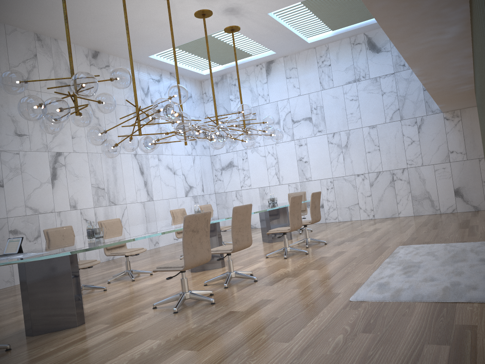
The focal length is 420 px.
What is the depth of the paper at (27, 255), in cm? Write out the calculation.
Opposite edges: (2, 257), (46, 252)
Real size ≈ 39.7 cm
Size in pixels = √((46 - 2)² + (257 - 252)²) = 44 px
Distance from the camera = focal length × real size / size in pixels = 420 × 39.7 / 44 = 379.0 cm
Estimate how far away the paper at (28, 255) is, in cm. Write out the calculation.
Opposite edges: (5, 258), (46, 252)
Real size ≈ 37.3 cm
Size in pixels = √((46 - 5)² + (258 - 252)²) = 41 px
Distance from the camera = focal length × real size / size in pixels = 420 × 37.3 / 41 = 382.1 cm
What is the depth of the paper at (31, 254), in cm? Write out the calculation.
Opposite edges: (13, 256), (46, 252)
Real size ≈ 29.8 cm
Size in pixels = √((46 - 13)² + (256 - 252)²) = 33 px
Distance from the camera = focal length × real size / size in pixels = 420 × 29.8 / 33 = 379.3 cm
